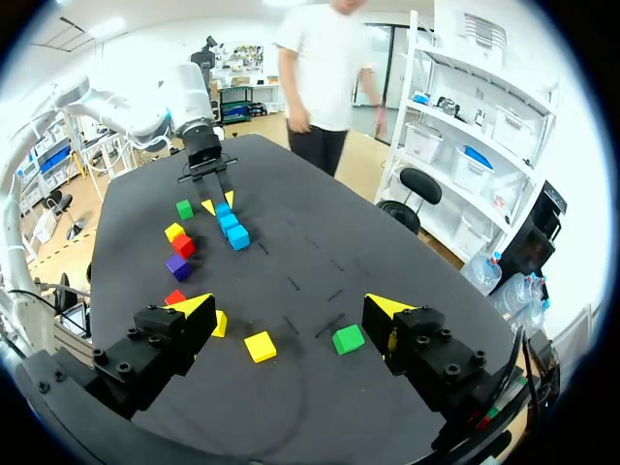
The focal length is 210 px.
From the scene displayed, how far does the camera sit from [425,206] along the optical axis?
4.968 feet

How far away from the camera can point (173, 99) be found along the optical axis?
0.322 metres

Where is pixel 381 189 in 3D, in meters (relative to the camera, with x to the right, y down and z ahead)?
(0.737, -0.316, 1.667)

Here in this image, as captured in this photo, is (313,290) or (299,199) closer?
(313,290)

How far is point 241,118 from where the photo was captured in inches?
141.75

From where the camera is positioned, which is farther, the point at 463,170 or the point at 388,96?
the point at 388,96

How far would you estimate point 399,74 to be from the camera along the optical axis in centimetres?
220.5

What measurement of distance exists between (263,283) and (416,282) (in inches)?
10.91

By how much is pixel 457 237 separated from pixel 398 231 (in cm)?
124.3

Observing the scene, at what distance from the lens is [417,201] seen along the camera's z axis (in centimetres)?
144.3

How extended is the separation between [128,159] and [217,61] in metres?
2.562

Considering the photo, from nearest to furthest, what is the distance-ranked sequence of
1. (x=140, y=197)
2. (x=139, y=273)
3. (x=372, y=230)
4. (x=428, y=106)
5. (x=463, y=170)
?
(x=139, y=273) → (x=372, y=230) → (x=140, y=197) → (x=463, y=170) → (x=428, y=106)

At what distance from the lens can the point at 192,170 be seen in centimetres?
37.3

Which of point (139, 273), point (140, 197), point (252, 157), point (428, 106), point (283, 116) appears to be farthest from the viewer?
point (283, 116)

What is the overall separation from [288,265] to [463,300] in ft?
1.190

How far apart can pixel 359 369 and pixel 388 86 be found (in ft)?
11.783

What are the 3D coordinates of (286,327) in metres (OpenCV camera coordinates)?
(-0.015, 0.144, 0.263)

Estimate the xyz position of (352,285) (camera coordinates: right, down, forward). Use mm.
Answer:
(92, 99, 322)

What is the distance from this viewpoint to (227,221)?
0.375 m

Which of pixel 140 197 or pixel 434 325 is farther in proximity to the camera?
pixel 140 197

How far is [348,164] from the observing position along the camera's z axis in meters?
2.394

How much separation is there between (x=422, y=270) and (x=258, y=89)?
4746 millimetres

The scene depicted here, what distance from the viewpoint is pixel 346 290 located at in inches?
12.37
